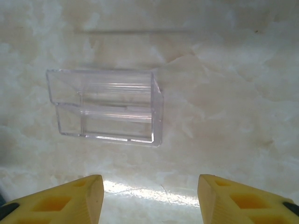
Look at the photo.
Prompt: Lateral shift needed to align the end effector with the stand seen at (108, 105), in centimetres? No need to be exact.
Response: left 5

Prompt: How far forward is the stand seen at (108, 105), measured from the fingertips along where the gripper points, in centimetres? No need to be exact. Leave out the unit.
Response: 14

